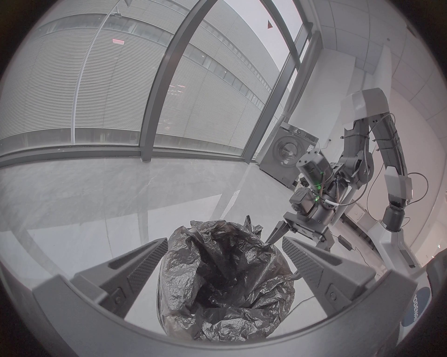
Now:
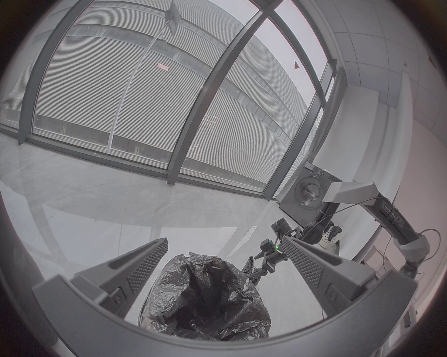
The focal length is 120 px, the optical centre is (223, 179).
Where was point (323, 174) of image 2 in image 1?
[299, 132]
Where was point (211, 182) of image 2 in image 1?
[188, 154]
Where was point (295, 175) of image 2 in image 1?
[271, 137]
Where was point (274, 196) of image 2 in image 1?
[253, 159]
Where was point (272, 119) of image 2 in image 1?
[242, 82]
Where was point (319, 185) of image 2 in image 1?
[296, 143]
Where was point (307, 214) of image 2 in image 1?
[287, 172]
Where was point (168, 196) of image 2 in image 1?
[147, 176]
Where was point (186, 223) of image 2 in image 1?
[172, 199]
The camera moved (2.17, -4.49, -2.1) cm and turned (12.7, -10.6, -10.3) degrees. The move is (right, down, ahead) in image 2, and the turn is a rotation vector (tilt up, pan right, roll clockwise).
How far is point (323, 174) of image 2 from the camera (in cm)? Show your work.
Same point in image 1: (299, 132)
Lens distortion: too large to triangulate
Depth ≈ 133.5 cm
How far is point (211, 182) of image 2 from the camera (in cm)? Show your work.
Same point in image 1: (188, 154)
Lens distortion: small
With the camera's turn undone = (188, 154) rotated by (-12.7, 10.6, 10.3) degrees = (214, 178)
Disparity in y = 178 − 182 = -4 px, too small to triangulate
Depth ≈ 123.7 cm
